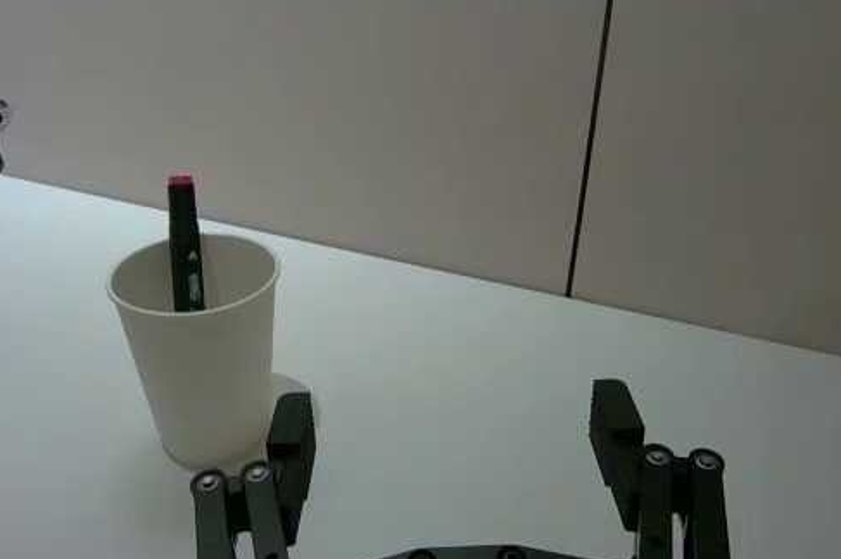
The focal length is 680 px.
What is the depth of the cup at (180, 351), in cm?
35.2
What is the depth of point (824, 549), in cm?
35.7
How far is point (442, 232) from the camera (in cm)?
58.5
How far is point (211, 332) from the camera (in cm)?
33.9
